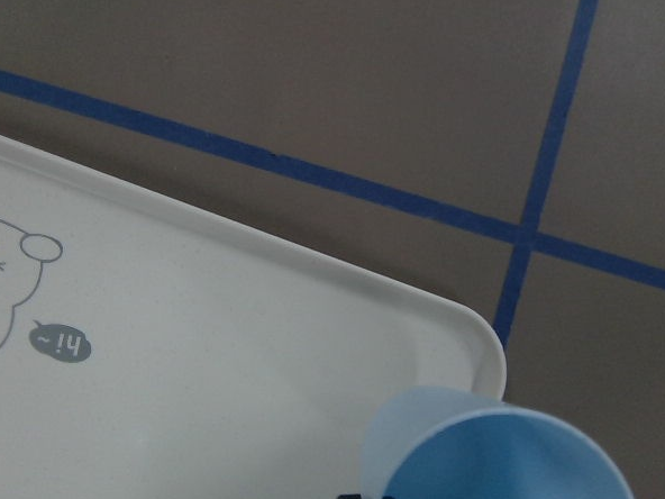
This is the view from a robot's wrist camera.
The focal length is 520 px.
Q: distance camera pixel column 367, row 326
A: Approx. 9.9 in
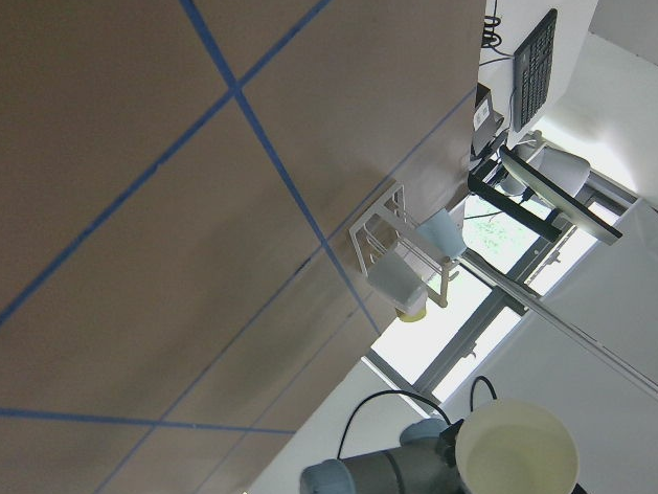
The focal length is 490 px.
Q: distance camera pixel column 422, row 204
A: Approx. 37.9 in
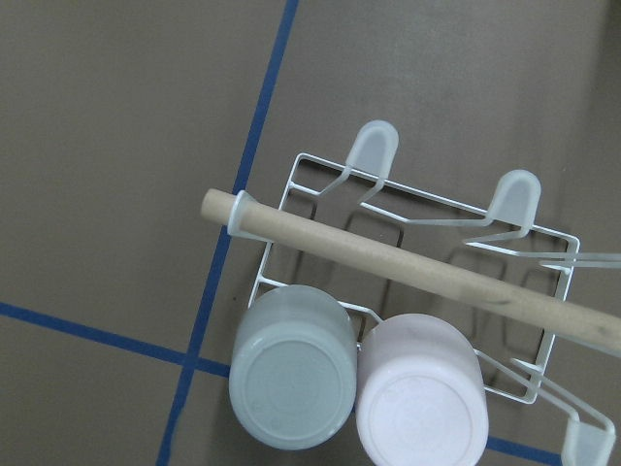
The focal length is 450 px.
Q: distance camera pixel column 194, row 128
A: Approx. 14.5 in
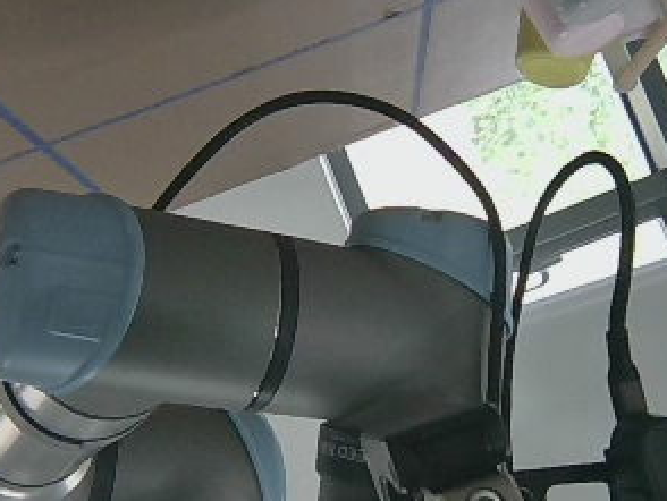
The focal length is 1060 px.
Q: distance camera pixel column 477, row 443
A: Approx. 14.7 in
